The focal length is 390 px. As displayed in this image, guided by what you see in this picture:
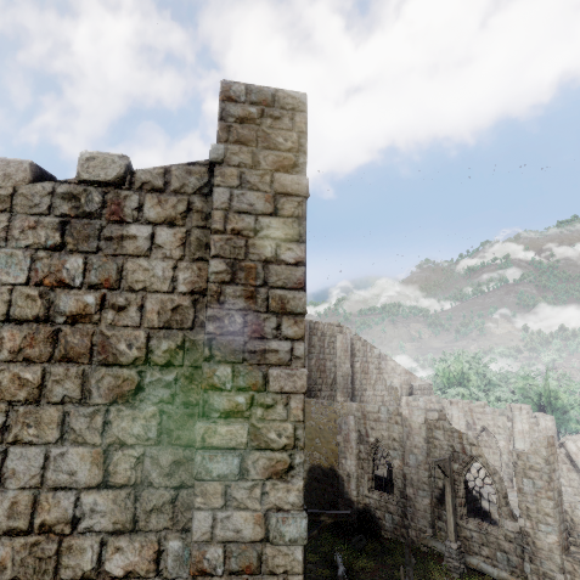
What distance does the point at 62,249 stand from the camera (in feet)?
15.9

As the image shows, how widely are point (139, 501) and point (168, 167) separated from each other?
4336 millimetres

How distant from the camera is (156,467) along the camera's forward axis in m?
4.70

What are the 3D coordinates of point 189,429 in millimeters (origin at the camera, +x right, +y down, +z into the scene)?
(-1285, 1742, 4851)

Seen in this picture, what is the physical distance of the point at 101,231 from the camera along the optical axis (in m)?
5.00

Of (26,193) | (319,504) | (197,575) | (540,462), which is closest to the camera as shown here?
(197,575)

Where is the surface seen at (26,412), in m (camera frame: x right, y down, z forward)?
(-3.17, 1.47, 4.46)

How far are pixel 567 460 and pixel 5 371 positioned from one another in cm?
3533

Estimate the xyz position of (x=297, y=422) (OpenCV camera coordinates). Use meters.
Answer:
(0.07, 1.63, 4.91)

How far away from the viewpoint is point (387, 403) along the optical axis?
37.0 m

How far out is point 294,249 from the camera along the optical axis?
5.28 metres

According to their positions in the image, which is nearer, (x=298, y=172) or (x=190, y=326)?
(x=190, y=326)

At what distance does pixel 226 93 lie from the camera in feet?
17.8

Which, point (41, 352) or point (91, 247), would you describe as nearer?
point (41, 352)

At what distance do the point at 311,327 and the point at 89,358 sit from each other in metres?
27.2

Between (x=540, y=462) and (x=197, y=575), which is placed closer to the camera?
(x=197, y=575)

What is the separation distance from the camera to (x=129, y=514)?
4548 millimetres

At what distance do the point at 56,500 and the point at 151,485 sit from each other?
1070mm

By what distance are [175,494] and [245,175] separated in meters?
4.17

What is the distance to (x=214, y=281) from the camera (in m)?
4.95

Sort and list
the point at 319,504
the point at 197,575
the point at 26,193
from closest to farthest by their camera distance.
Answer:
the point at 197,575 → the point at 26,193 → the point at 319,504

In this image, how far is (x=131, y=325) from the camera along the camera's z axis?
489 cm

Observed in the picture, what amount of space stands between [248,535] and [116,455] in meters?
1.82
